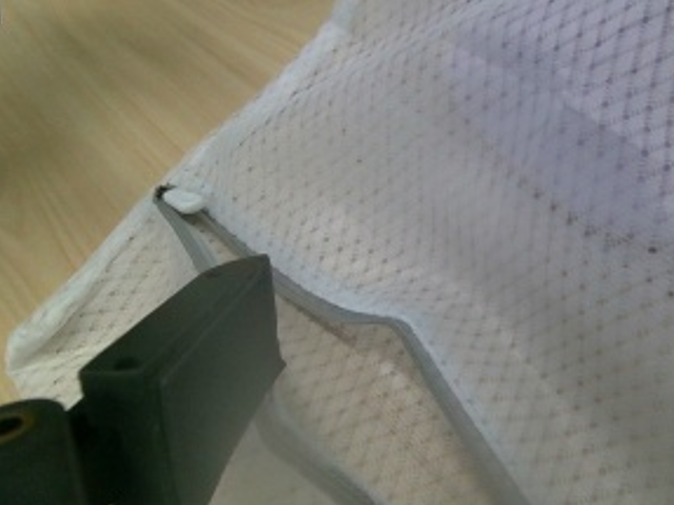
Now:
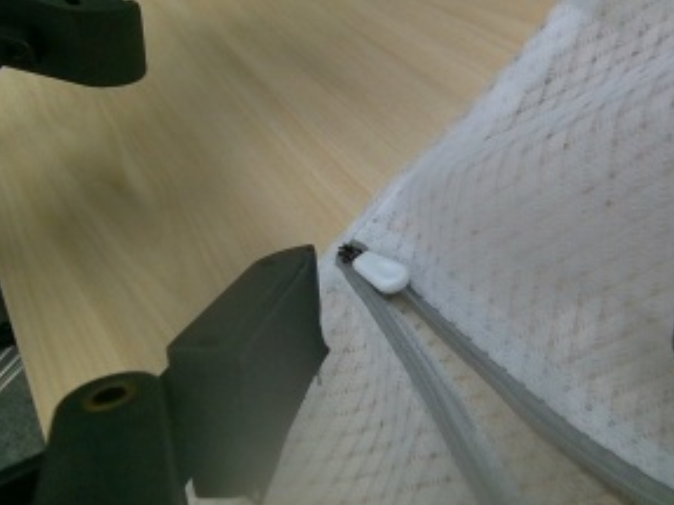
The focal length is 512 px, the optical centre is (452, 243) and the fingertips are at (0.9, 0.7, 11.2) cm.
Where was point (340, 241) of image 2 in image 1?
[157, 184]
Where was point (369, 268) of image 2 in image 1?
[174, 198]
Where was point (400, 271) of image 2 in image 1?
[196, 198]
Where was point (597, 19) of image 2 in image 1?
[349, 33]
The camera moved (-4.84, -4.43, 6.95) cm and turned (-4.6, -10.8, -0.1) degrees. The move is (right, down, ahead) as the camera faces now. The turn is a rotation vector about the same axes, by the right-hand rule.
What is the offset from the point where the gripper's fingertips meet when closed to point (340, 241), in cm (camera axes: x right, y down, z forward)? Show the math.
Same point in image 1: (157, 184)
Lens distortion: small
Corrected for the turn = (157, 184) rotated by (4.6, 10.8, 0.1) degrees = (272, 148)
Disparity in y = 148 - 241 = -93 px
Pixels from centre = 148 - 243 = -95 px
Depth = (focal length * move down - pixels from centre * move ahead) / disparity = (512 * (-4.43) - (-95) * 6.95) / (-93) = (-2268.16 - (-660.25)) / (-93) = -1607.91 / (-93) = 17.3 cm
Right of the camera = (x - centre x) * depth / focal length = (340 - 452) * 17.3 / 512 = -3.8 cm
Down from the camera = (y - centre y) * depth / focal length = (241 - 243) * 17.3 / 512 = -0.1 cm
From the fingertips = (right, down, depth) - fingertips = (-3.8, -0.1, 17.3) - (0.9, 0.7, 11.2) = (-4.7, -0.8, 6.1) cm
Would the fingertips close on that exact spot? no
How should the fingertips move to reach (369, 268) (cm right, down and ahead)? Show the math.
Same point in image 1: (174, 198)
Lens distortion: small
Corrected for the turn = (174, 198) rotated by (4.6, 10.8, 0.1) degrees = (287, 161)
Disparity in y = 161 - 268 = -107 px
Pixels from centre = 161 - 243 = -82 px
Depth = (focal length * move down - pixels from centre * move ahead) / disparity = (512 * (-4.43) - (-82) * 6.95) / (-107) = (-2268.16 - (-569.9)) / (-107) = -1698.26 / (-107) = 15.9 cm
Right of the camera = (x - centre x) * depth / focal length = (369 - 452) * 15.9 / 512 = -2.6 cm
Down from the camera = (y - centre y) * depth / focal length = (268 - 243) * 15.9 / 512 = 0.8 cm
From the fingertips = (right, down, depth) - fingertips = (-2.6, 0.8, 15.9) - (0.9, 0.7, 11.2) = (-3.5, 0.1, 4.7) cm
Would the fingertips close on that exact spot? no
